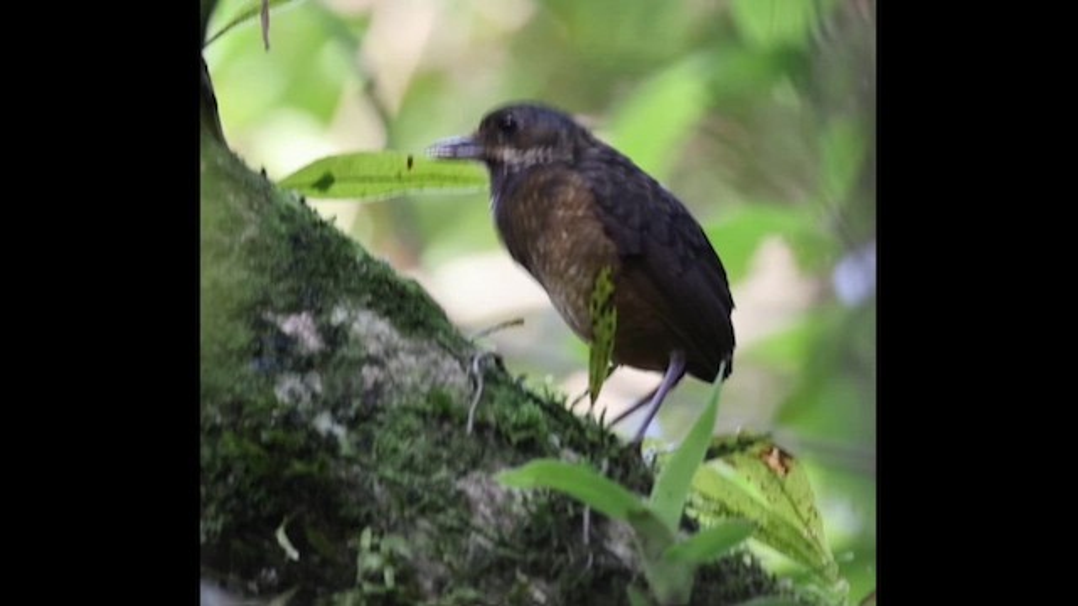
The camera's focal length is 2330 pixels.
Input: I'm wondering whether the brown bird is less wide than 5in.
Output: Yes
Input: What width must the gripper clear to close on the green leaf at pixel (383, 175)?
Output: 0.8in
